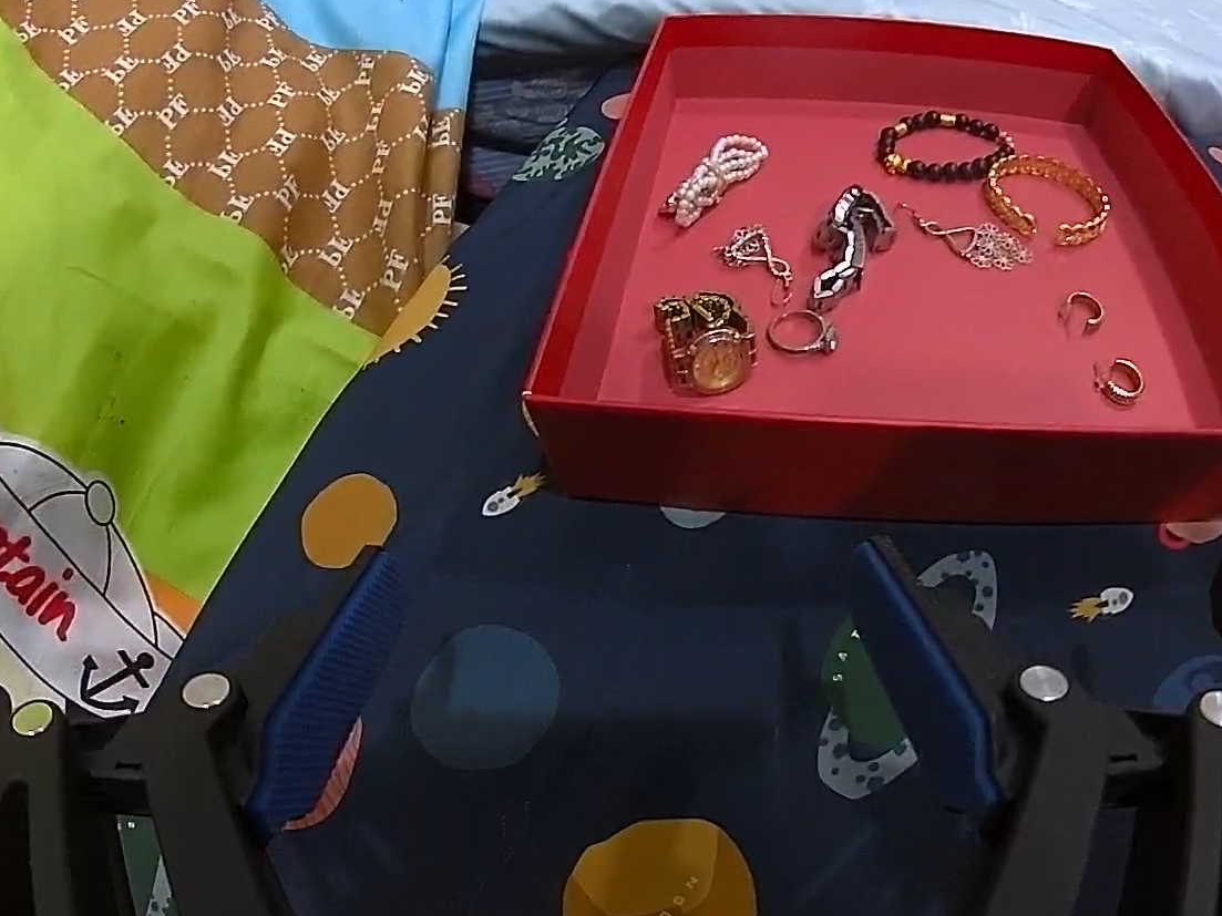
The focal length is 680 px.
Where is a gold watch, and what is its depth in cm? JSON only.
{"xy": [709, 339], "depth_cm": 20.6}
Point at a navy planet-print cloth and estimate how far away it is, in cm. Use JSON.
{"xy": [635, 789], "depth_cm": 14.1}
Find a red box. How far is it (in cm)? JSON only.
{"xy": [955, 404], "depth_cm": 19.8}
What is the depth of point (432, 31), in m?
0.35
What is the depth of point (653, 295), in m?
0.24
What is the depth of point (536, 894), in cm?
12.5
